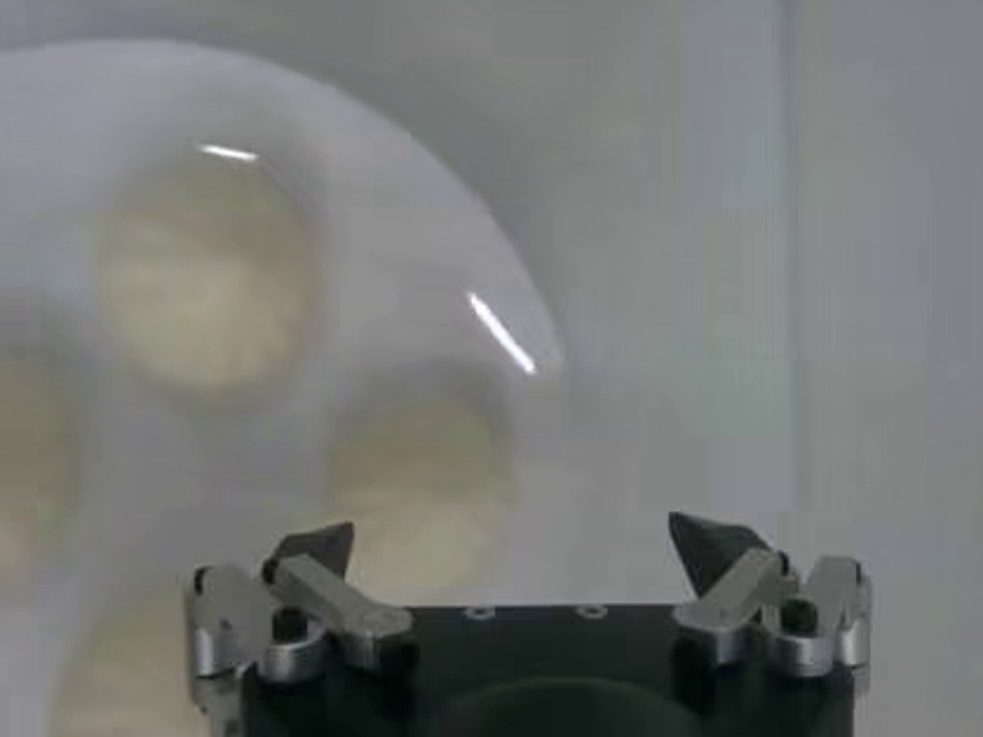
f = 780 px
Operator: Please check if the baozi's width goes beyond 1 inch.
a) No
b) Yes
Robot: b)
